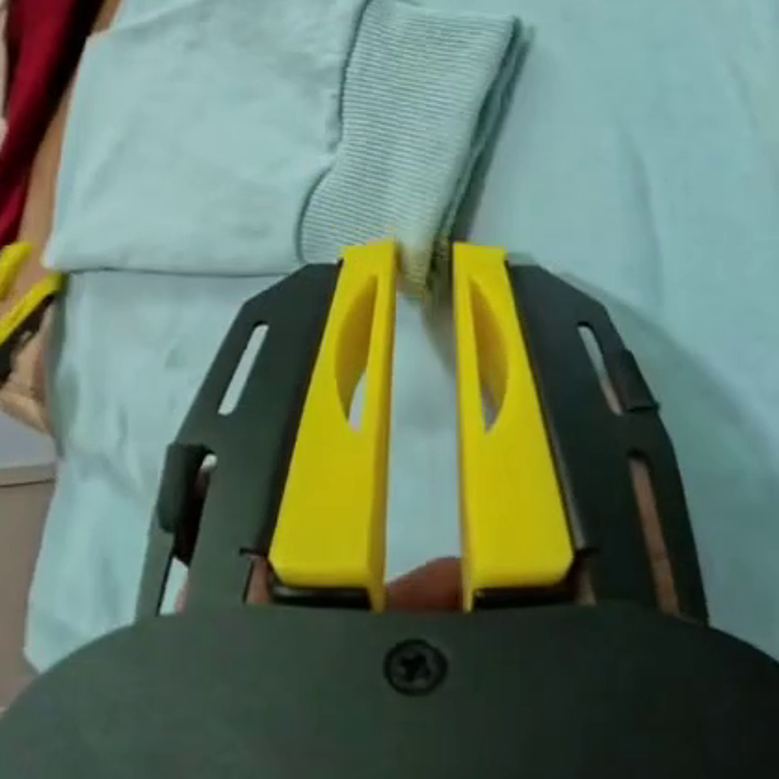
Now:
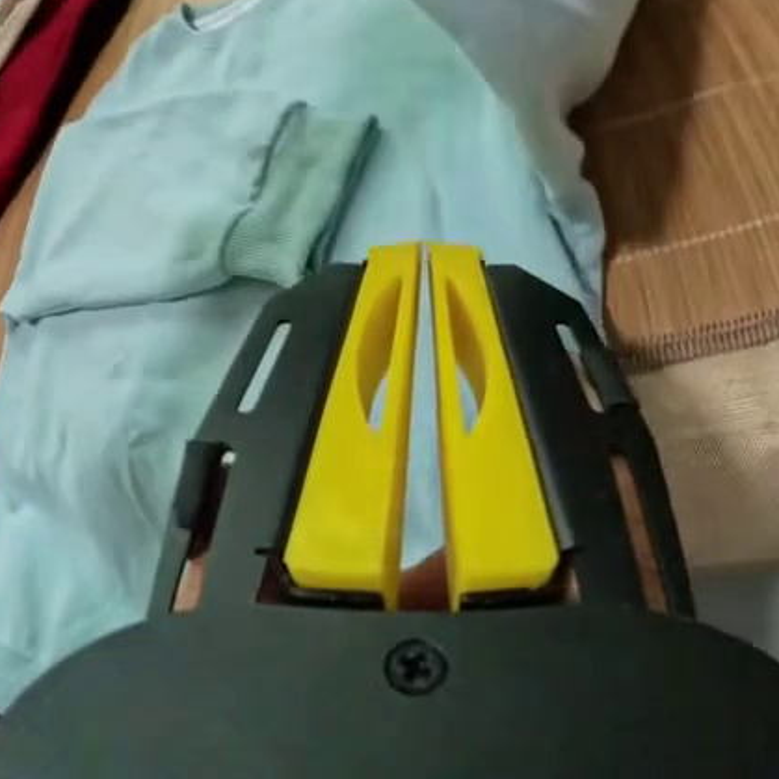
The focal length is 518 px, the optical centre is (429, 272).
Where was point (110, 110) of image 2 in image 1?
[137, 16]
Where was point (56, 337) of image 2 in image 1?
[103, 298]
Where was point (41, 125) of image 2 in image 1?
[68, 40]
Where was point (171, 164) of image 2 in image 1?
[214, 84]
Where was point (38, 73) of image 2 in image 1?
out of view
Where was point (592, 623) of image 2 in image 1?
on the gripper
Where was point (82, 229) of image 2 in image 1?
[119, 167]
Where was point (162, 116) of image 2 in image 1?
[199, 19]
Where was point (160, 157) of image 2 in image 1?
[200, 74]
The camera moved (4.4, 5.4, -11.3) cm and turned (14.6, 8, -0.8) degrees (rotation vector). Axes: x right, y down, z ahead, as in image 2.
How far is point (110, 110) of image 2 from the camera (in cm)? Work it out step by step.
In image 1: (137, 16)
Lens distortion: too large to triangulate
Estimated depth ≈ 58.9 cm
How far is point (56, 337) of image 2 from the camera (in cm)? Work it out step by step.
In image 1: (103, 298)
Lens distortion: too large to triangulate
Estimated depth ≈ 48.3 cm
